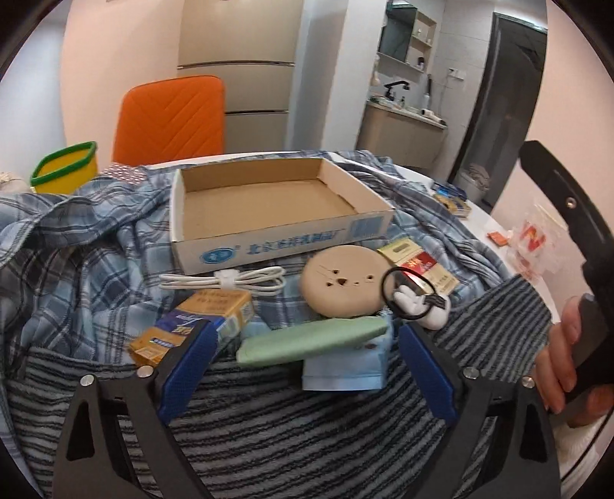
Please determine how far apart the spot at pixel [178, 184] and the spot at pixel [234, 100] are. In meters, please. ~0.839 meters
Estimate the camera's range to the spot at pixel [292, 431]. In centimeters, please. ~9.5 centimeters
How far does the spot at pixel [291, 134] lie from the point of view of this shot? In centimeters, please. ~158.1 centimeters
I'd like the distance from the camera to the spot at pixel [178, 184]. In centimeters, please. ~26.8 centimeters
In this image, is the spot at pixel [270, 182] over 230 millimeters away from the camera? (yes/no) yes
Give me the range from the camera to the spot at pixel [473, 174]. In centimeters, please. ~187.4 centimeters
